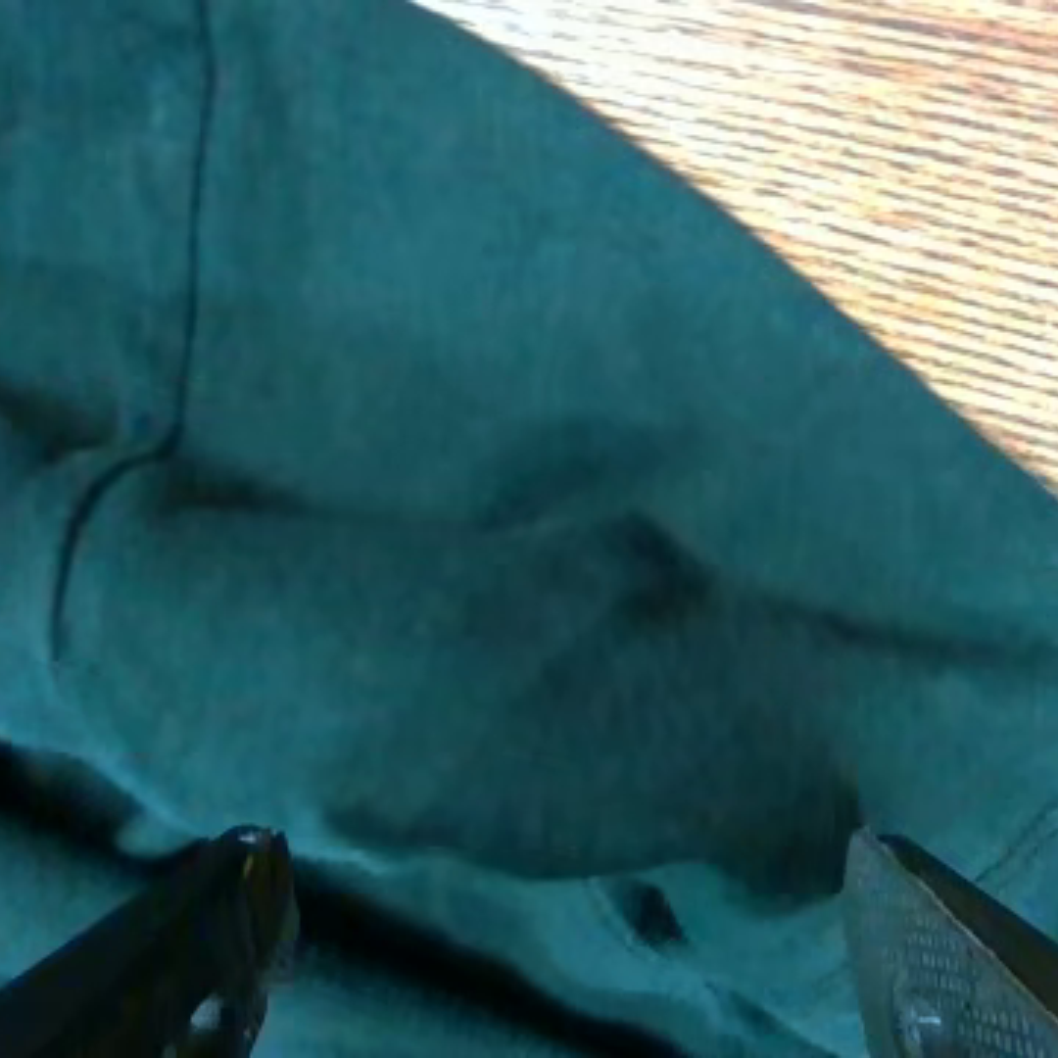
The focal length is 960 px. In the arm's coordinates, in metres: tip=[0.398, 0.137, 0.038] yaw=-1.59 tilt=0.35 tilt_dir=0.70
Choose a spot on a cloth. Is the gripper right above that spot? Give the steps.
Cloth: pixel (277, 468)
Going straight down, the gripper lands at: (636, 723)
Offset right in the image ≈ -0.060 m
Offset up in the image ≈ 0.034 m
Image right, in the arm's axes = (cos(yaw), sin(yaw)) = (cos(-1.59), sin(-1.59)) = (-0.019, -1.000)
Image up, in the arm's axes = (-sin(yaw), cos(yaw)) = (1.000, -0.019)
Move = offset right × image right + offset up × image up = -0.060 × (-0.019, -1.000) + 0.034 × (1.000, -0.019) = (0.035, 0.059) m
Target = tip + move = (0.398, 0.137) + (0.035, 0.059) = (0.433, 0.196) m
Length of the move = √(0.035² + 0.059²) = 0.069 m
Lined up (within 0.02 m)? 0.069 ≥ 0.02, so no
